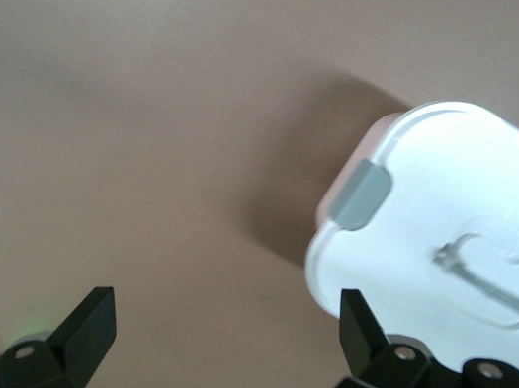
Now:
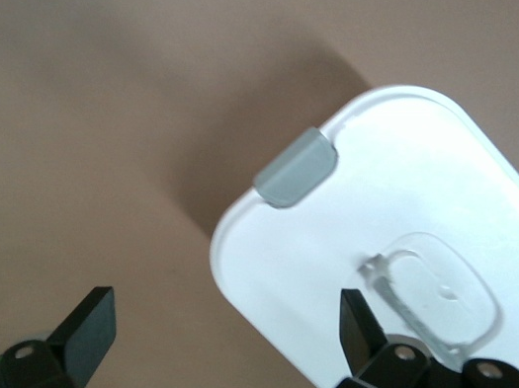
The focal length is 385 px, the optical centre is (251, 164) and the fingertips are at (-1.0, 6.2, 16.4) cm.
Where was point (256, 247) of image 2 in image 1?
[344, 265]
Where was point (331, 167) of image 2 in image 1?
[388, 186]
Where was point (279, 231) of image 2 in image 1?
[359, 247]
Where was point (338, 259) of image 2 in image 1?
[414, 256]
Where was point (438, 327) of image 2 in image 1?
[516, 289]
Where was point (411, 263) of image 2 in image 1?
[476, 243]
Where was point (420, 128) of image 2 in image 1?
[456, 134]
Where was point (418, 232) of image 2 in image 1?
[476, 217]
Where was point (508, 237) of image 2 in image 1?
out of view
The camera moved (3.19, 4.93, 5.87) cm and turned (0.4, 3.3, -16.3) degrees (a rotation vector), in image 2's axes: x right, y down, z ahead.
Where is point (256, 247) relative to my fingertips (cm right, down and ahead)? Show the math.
Match in image 1: (344, 265)
Lens distortion: small
Corrected for the turn = (344, 265) rotated by (-0.4, -3.3, 16.3) degrees = (289, 286)
Shift in y = 286 − 247 = 39 px
Pixels from centre = 286 − 164 = 122 px
Depth = (focal length × move down − pixels from centre × move ahead) ÷ shift = (385 × 4.93 − 122 × 5.87) ÷ 39 = (1898.05 − 716.14) ÷ 39 = 1181.91 ÷ 39 = 30.3 cm
Right of the camera = (x − centre x) × depth ÷ focal length = (256 − 251) × 30.3 ÷ 385 = 0.4 cm
Down from the camera = (y − centre y) × depth ÷ focal length = (247 − 164) × 30.3 ÷ 385 = 6.5 cm
Offset = (right, down, depth) − fingertips = (0.4, 6.5, 30.3) − (-1.0, 6.2, 16.4) = (1.4, 0.3, 13.9) cm
If I closed now, would that point be between the fingertips? no
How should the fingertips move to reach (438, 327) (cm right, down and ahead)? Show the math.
Match in image 1: (516, 289)
Lens distortion: small
Corrected for the turn = (516, 289) rotated by (-0.4, -3.3, 16.3) degrees = (442, 352)
Shift in y = 352 − 327 = 25 px
Pixels from centre = 352 − 164 = 188 px
Depth = (focal length × move down − pixels from centre × move ahead) ÷ shift = (385 × 4.93 − 188 × 5.87) ÷ 25 = (1898.05 − 1103.56) ÷ 25 = 794.49 ÷ 25 = 31.8 cm
Right of the camera ≈ 15.6 cm
Down from the camera ≈ 13.7 cm
Offset = (right, down, depth) − fingertips = (15.6, 13.7, 31.8) − (-1.0, 6.2, 16.4) = (16.6, 7.5, 15.4) cm
If I closed now, would that point be between the fingertips? no
